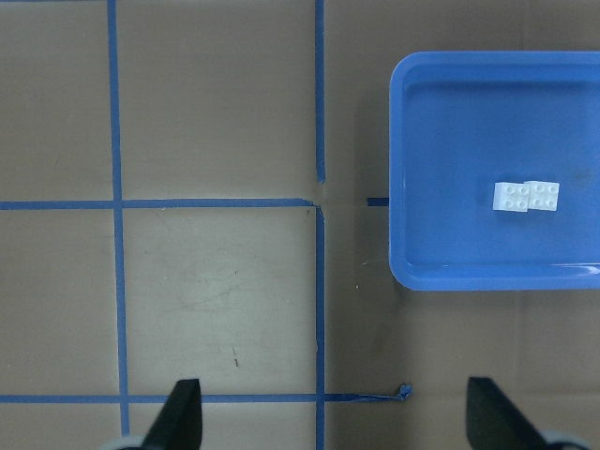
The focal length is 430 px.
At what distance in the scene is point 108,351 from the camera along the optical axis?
52.5cm

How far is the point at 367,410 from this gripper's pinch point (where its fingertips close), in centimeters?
41.2

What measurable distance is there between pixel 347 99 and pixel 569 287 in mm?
330

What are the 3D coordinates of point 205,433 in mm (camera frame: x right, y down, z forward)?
(-118, 253, 532)

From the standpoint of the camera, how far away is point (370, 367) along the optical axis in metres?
0.528

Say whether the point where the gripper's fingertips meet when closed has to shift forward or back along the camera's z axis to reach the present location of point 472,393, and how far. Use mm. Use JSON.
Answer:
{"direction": "back", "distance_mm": 21}

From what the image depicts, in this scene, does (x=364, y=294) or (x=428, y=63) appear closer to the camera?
(x=428, y=63)

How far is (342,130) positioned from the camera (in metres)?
0.509

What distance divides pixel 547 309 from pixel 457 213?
16.2cm

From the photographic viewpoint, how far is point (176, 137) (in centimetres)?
50.9

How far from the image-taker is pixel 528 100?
1.664 ft

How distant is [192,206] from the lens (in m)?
0.514

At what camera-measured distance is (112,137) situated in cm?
50.8

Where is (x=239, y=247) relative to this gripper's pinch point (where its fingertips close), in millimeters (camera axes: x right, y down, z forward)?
(-87, -33, 357)

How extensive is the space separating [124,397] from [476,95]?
0.555 metres

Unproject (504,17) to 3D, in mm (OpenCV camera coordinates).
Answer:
(235, -243, 502)

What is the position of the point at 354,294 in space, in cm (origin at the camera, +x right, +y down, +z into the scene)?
(6.3, 8.2, 52.2)

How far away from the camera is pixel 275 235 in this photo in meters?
0.517

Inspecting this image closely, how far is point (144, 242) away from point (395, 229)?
11.53 inches

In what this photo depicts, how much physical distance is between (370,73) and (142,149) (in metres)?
0.280

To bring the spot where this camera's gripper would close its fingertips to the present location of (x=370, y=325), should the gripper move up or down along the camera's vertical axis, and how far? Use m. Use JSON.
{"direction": "down", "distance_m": 0.062}

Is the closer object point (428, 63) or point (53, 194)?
point (428, 63)

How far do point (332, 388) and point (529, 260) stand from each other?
28.3 centimetres

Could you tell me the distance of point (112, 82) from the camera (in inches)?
19.85
